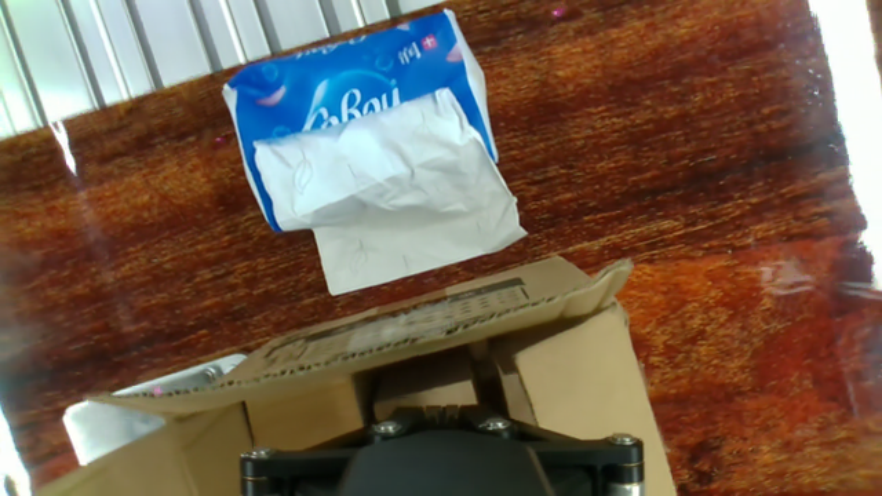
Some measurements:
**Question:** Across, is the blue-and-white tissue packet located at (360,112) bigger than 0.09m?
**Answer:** yes

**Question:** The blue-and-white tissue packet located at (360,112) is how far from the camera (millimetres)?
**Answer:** 355mm

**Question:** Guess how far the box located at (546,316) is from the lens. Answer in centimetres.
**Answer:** 25.4cm

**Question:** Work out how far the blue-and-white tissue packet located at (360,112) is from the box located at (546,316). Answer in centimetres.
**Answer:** 17.2cm

